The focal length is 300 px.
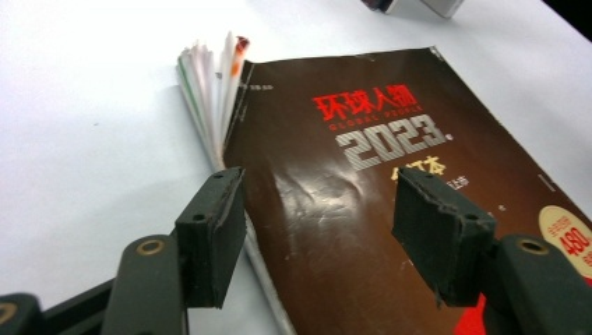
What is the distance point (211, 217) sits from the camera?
70 mm

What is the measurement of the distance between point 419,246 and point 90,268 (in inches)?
4.25

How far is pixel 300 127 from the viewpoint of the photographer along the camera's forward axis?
0.524 ft

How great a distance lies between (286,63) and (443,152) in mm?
111

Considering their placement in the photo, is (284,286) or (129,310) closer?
(129,310)

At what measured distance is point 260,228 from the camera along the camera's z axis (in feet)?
0.40

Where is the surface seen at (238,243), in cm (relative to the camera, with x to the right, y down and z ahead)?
(-1.7, 2.2, 8.9)

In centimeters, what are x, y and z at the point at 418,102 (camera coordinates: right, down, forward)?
(8.4, -4.5, 20.7)

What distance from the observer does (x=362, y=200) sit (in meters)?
0.15

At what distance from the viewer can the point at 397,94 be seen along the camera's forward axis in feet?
0.67

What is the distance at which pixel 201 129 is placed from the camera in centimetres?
13.4

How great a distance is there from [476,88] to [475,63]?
0.138ft

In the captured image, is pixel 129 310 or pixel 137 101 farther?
pixel 137 101

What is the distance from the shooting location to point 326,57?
19.9 centimetres

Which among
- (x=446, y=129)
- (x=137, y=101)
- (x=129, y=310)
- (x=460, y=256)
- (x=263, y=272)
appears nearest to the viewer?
(x=129, y=310)

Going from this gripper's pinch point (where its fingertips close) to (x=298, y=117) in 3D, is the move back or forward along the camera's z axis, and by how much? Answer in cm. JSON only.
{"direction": "forward", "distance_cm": 4.9}

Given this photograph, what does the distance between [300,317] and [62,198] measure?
0.324 feet

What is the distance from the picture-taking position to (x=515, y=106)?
25.5 cm

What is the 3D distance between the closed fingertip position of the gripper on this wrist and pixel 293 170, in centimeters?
3.3

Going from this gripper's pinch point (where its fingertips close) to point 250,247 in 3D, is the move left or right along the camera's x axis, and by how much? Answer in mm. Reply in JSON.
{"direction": "left", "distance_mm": 27}

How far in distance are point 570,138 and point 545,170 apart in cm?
7.4

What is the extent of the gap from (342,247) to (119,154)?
0.10m

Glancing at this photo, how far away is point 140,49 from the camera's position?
6.41 inches

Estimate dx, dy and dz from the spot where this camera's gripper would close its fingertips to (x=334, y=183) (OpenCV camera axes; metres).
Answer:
(0.009, 0.000, 0.035)

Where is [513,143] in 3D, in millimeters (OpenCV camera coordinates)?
(158, -18, 219)

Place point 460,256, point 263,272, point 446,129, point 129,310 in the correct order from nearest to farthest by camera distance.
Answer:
point 129,310 → point 460,256 → point 263,272 → point 446,129

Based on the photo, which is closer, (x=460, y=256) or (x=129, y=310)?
(x=129, y=310)
